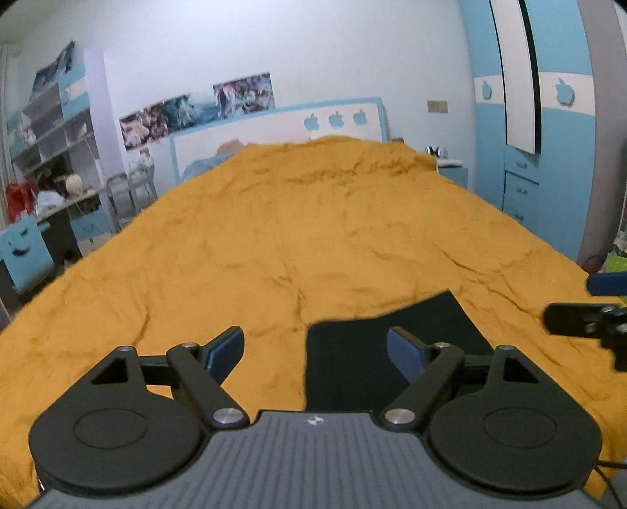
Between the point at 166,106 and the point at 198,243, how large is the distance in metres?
1.551

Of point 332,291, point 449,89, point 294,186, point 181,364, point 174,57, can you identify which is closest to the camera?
point 181,364

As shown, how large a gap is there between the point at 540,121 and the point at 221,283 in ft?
5.977

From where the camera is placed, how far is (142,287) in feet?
2.131

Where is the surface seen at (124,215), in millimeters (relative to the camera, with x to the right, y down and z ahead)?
(-1361, -326, 1740)

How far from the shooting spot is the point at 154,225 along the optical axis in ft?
3.322

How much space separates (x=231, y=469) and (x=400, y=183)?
3.996 ft

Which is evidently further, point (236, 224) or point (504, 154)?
point (504, 154)

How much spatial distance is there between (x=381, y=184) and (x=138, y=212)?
1682mm

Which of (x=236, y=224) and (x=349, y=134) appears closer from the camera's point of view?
(x=236, y=224)

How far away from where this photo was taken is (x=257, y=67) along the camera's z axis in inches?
65.63

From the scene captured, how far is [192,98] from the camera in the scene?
5.636 ft

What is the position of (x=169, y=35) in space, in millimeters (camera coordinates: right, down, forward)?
(-1069, -1655, 1452)

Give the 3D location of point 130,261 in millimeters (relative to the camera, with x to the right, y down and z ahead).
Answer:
(-574, 2, 776)

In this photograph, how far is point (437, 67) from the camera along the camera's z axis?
169.0 centimetres

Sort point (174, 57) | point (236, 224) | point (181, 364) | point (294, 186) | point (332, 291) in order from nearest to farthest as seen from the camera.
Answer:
point (181, 364), point (332, 291), point (236, 224), point (294, 186), point (174, 57)

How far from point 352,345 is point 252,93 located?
193.5 centimetres

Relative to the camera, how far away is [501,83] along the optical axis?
1387mm

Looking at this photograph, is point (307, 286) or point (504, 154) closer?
point (307, 286)

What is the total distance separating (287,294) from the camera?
1.850 feet

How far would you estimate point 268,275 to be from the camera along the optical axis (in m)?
0.641

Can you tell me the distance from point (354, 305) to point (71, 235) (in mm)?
2276

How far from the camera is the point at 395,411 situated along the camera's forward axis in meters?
0.062
